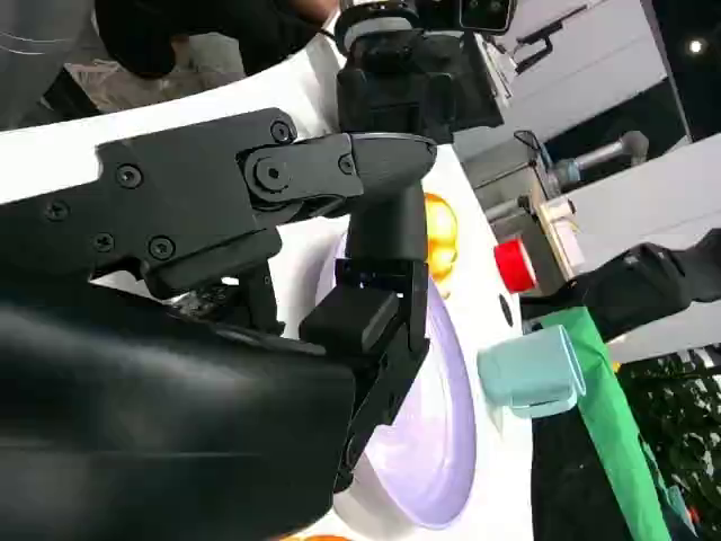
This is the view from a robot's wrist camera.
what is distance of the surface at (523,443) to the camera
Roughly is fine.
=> About 53 cm.
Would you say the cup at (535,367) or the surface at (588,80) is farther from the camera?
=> The surface at (588,80), I'd say.
